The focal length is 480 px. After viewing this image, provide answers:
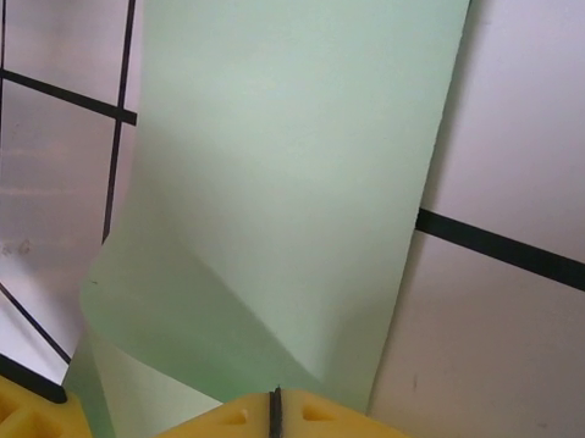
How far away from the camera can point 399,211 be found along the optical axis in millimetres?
93

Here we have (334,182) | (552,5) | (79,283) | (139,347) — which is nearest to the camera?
(552,5)

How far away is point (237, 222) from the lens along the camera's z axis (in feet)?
0.394

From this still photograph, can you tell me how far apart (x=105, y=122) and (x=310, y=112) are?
0.084m

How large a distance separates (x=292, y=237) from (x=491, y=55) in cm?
5.3

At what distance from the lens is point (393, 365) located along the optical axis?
9.5 cm

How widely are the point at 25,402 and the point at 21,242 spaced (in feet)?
0.373

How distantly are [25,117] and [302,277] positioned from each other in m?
0.154

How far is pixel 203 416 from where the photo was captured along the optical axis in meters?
0.077

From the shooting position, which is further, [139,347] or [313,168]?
[139,347]

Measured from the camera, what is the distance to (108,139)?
0.514ft

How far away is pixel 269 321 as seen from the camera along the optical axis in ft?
0.378

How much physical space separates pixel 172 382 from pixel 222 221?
0.164 ft

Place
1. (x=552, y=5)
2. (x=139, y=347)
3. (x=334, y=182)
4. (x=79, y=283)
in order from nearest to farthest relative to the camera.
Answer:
(x=552, y=5)
(x=334, y=182)
(x=139, y=347)
(x=79, y=283)

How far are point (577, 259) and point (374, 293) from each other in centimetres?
3.6

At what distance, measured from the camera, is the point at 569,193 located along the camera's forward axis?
75 millimetres

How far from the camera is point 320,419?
0.258 ft

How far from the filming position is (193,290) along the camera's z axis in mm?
133

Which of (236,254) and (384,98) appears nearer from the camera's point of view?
(384,98)

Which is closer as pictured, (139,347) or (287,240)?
(287,240)

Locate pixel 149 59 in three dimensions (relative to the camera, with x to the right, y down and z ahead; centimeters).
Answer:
(-4.1, -4.6, 13.9)

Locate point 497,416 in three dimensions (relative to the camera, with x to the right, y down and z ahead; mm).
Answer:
(35, 34, 83)

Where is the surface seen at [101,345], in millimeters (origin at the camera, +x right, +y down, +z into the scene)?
(-63, 42, 153)
